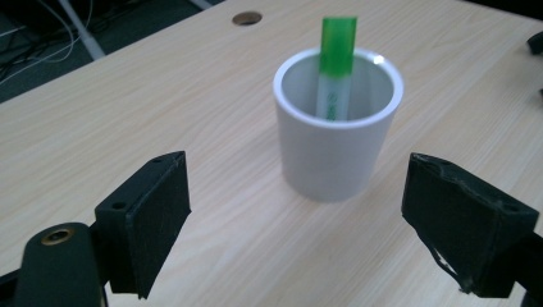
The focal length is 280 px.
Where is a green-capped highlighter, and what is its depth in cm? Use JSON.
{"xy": [338, 26], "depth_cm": 18.5}
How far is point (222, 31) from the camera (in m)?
0.438
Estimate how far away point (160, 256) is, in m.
0.076
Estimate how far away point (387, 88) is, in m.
0.191
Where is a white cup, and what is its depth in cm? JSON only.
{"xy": [331, 150], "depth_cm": 18.2}
